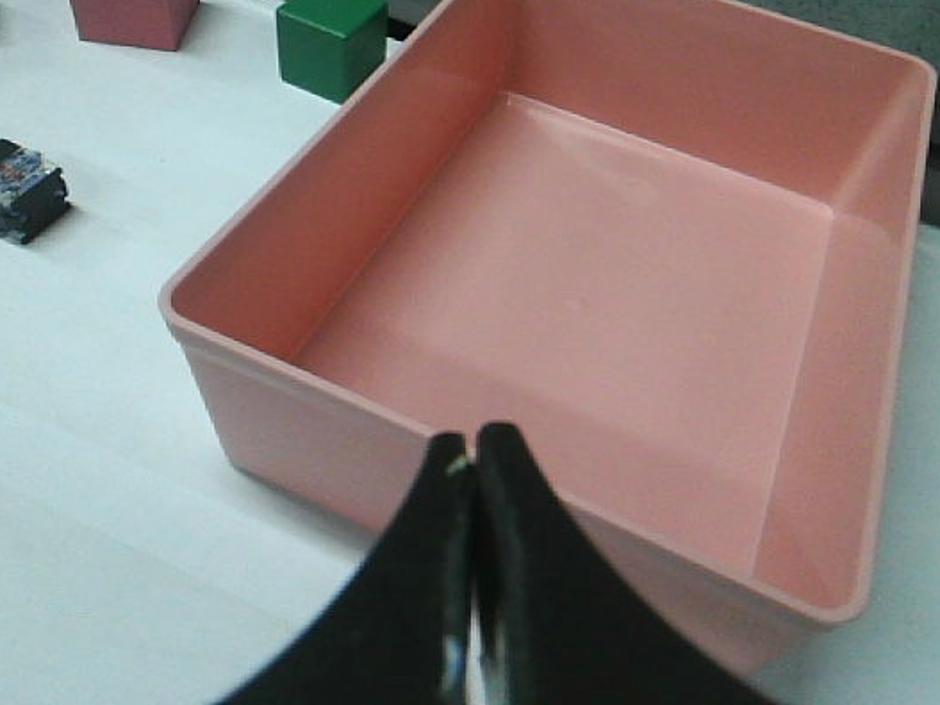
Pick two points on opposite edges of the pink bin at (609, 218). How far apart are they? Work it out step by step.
Real span ≈ 23.7 cm
Opposite edges: (265, 188), (893, 384)
Apparent span = √((893 - 265)² + (384 - 188)²) = 658 px
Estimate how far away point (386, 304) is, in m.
0.43
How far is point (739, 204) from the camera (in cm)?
51.0
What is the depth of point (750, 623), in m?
0.26
